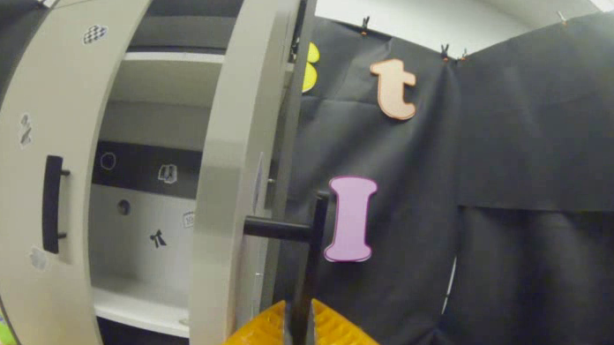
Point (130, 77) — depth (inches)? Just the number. 16.0
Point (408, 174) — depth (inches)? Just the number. 36.6
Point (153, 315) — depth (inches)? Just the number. 14.5
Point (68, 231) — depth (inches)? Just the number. 11.1
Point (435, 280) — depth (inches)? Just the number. 35.8
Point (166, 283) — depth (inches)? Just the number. 23.2
